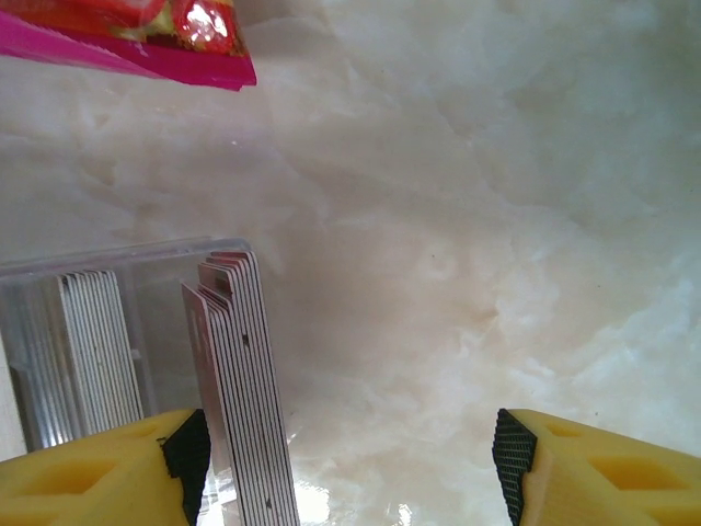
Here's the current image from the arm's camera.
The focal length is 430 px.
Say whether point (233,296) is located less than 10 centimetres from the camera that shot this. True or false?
true
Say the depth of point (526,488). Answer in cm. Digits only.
7.9
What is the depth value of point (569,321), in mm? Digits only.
175
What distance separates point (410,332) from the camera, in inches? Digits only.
6.7
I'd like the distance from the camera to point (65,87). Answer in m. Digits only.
0.152
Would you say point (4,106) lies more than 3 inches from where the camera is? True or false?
true
